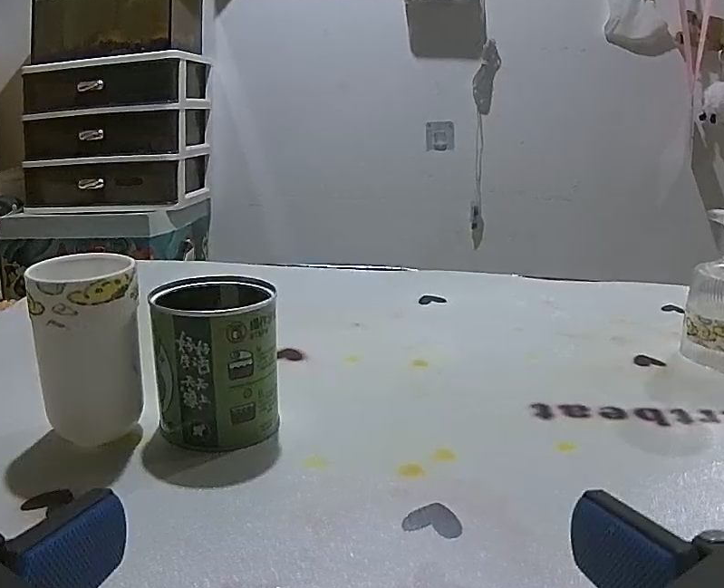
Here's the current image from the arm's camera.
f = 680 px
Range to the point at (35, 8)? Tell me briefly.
Relative to the camera, the point at (35, 8) sits at a depth of 1106 millimetres.
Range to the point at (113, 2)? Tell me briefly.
Relative to the camera, the point at (113, 2) sits at a depth of 1093 millimetres.
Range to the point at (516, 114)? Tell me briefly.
Relative to the camera, the point at (516, 114) sits at a depth of 1264 millimetres.
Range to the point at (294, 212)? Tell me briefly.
Relative to the camera, the point at (294, 212) sits at a depth of 1363 millimetres.
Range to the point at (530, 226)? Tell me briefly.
Relative to the camera, the point at (530, 226) sits at a depth of 1315 millimetres.
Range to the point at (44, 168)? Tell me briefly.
Relative to the camera, the point at (44, 168) sits at a depth of 1153 millimetres.
